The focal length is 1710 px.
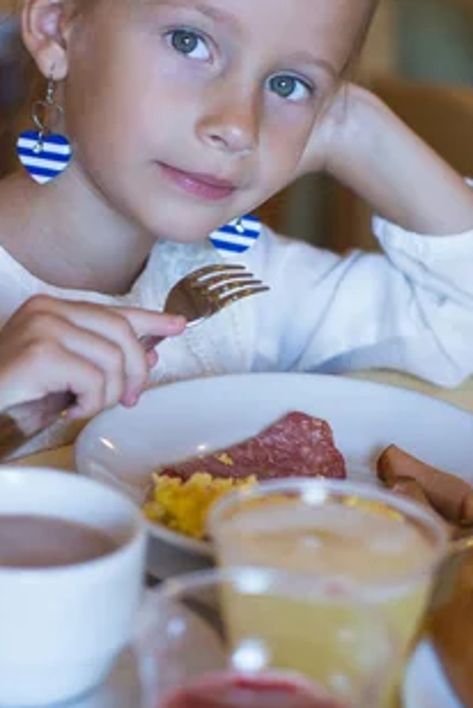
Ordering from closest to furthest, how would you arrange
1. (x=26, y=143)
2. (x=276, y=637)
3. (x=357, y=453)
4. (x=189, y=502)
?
1. (x=276, y=637)
2. (x=189, y=502)
3. (x=357, y=453)
4. (x=26, y=143)

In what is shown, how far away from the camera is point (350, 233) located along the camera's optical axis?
9.19 feet

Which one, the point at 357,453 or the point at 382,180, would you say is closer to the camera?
the point at 357,453

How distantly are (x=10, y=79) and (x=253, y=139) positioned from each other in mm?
1944

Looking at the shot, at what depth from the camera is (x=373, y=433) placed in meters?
1.23

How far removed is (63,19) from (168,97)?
0.53ft

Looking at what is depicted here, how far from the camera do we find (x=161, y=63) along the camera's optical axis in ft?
4.34

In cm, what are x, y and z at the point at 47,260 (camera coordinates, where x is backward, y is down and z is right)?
(-147, -8, -16)

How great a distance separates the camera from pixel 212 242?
4.94ft

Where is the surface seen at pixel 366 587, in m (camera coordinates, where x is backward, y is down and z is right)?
(-0.76, 0.10, 0.06)

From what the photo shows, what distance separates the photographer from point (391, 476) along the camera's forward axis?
1107 mm

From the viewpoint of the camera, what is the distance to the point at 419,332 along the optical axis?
57.3 inches

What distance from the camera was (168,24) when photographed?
1.32 metres

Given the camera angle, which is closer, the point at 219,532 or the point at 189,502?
the point at 219,532

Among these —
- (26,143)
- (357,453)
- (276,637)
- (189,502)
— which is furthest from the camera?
(26,143)

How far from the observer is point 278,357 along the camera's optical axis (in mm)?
1582

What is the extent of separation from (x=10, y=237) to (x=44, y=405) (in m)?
0.45

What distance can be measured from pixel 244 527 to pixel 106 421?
1.19 feet

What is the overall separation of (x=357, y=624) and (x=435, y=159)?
2.88 ft

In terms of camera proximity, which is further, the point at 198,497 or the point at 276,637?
the point at 198,497

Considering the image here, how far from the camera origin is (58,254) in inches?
58.1

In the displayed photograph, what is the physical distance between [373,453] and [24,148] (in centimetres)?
43

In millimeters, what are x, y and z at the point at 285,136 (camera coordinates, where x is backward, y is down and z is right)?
(-1367, -173, 39)
